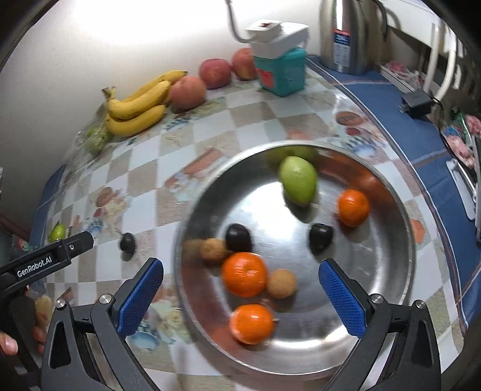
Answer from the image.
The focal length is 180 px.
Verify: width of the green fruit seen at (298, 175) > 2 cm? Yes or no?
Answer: yes
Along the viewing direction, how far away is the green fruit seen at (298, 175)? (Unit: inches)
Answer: 7 in
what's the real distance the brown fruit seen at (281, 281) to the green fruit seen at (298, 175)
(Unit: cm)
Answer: 10 cm
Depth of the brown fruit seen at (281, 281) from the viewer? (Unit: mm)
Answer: 144 mm
